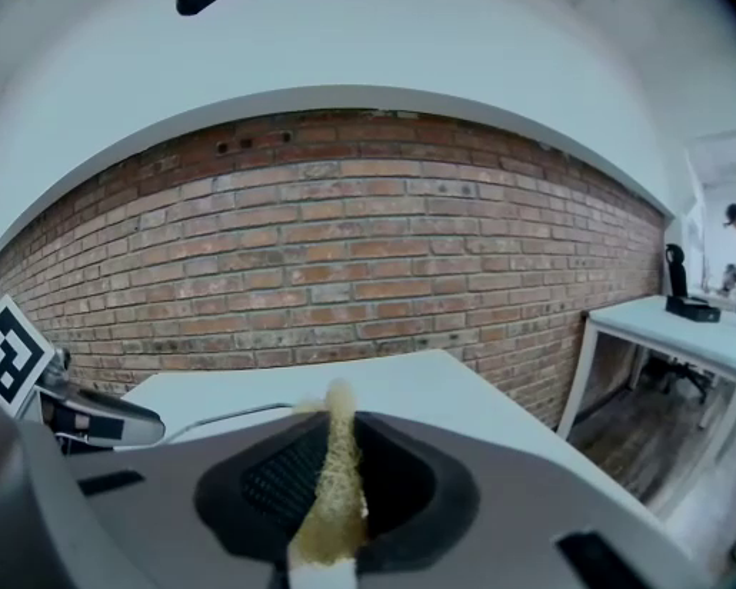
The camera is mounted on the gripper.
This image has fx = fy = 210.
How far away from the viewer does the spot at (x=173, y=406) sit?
The spot at (x=173, y=406) sits 31 centimeters from the camera.
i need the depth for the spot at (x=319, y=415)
The spot at (x=319, y=415) lies at roughly 10 centimeters from the camera.
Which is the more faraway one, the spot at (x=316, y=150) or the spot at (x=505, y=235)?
Comparing how far the spot at (x=316, y=150) and the spot at (x=505, y=235) are from the camera, the farther is the spot at (x=505, y=235).
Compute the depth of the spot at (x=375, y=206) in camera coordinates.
The distance from the camera to the spot at (x=375, y=206) is 59 centimeters.
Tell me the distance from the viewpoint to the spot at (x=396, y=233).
The estimated depth of the spot at (x=396, y=233) from the camera is 61 centimeters.
